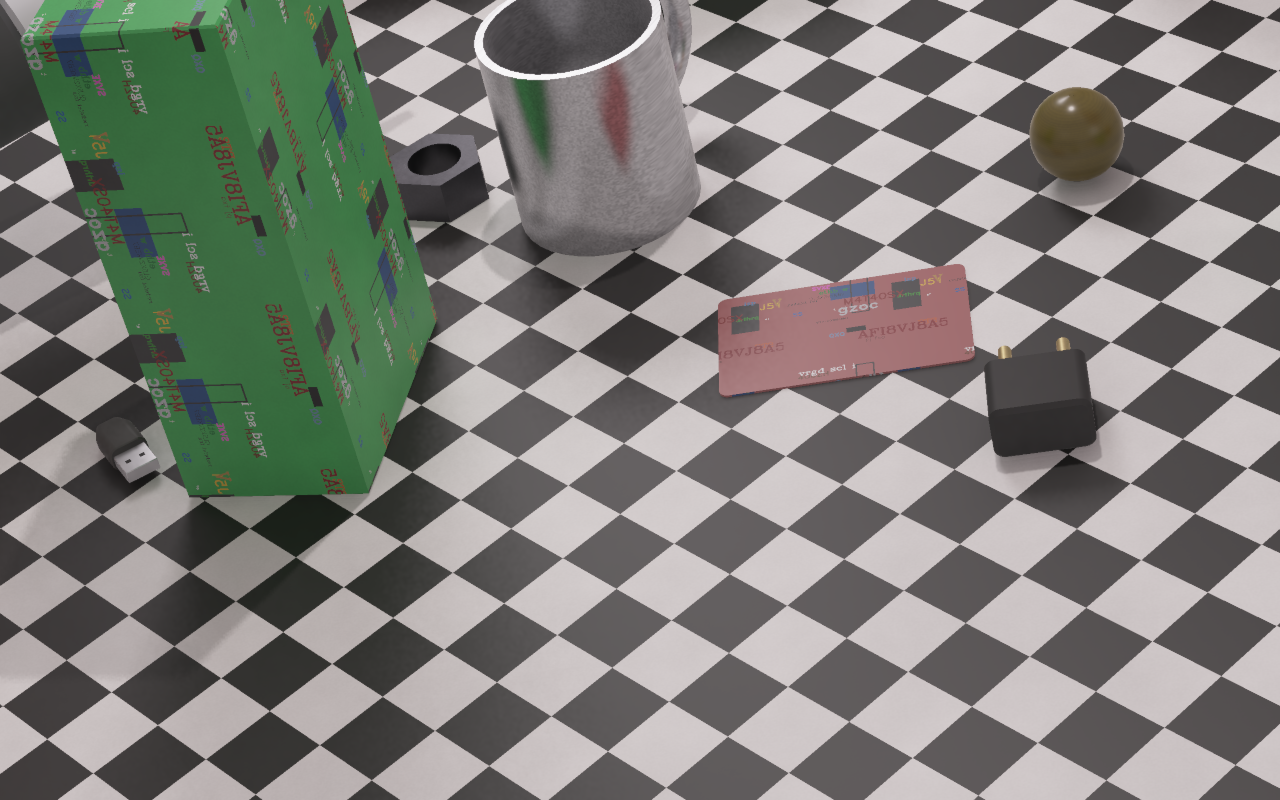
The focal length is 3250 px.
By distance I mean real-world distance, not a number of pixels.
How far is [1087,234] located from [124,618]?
351 millimetres

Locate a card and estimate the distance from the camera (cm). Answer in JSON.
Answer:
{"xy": [844, 330], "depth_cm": 109.7}

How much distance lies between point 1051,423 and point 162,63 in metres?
0.297

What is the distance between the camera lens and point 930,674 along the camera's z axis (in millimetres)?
959

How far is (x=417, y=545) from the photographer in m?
1.054

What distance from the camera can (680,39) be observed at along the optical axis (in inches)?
47.33

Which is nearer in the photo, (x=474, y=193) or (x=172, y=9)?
(x=172, y=9)

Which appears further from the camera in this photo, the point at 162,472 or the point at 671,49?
the point at 671,49

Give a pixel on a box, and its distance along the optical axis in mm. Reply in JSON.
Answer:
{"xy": [243, 230], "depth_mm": 1016}

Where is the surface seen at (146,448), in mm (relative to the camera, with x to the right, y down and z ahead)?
(-169, 17, 1113)

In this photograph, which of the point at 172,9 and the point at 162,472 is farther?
the point at 162,472

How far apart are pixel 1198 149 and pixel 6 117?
1.384ft

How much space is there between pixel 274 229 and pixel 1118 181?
30.7cm

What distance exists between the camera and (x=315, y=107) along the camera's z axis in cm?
104.3

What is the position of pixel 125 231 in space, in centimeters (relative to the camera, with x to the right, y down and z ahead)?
(-16.3, -5.3, 102.6)

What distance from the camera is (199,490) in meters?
1.094

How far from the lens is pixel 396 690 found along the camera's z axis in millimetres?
1001

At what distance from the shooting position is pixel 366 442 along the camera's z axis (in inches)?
42.44

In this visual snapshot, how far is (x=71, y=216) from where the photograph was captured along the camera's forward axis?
1.252 m
